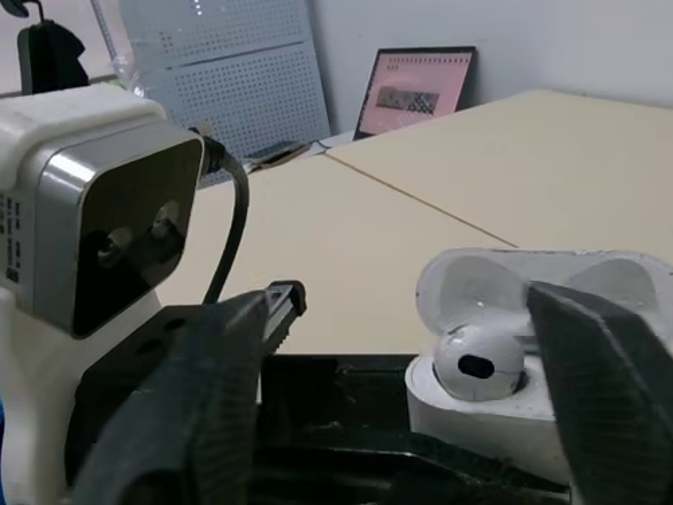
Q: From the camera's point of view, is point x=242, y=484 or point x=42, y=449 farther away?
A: point x=42, y=449
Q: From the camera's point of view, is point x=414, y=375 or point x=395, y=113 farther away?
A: point x=395, y=113
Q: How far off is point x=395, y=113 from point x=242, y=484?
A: 99.9 centimetres
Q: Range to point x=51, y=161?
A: 9.9 centimetres
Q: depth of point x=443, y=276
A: 10.0 centimetres
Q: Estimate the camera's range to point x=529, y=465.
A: 9.1 centimetres
